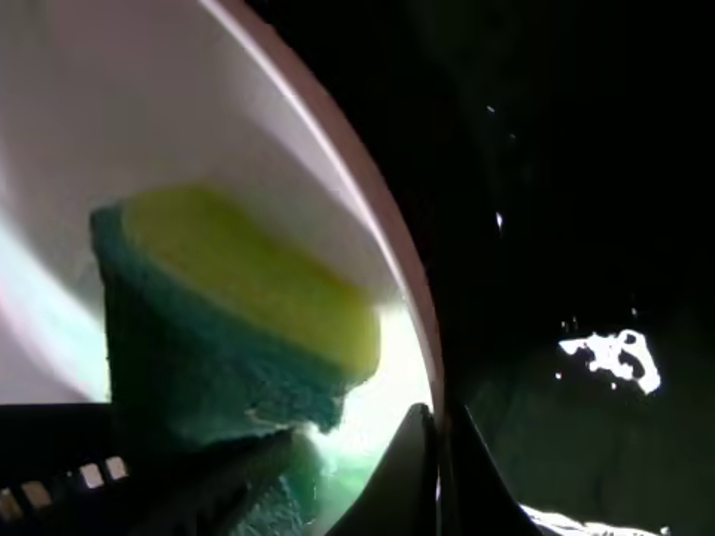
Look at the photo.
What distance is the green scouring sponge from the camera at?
approx. 9.1 centimeters

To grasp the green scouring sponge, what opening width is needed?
approx. 5.2 centimeters

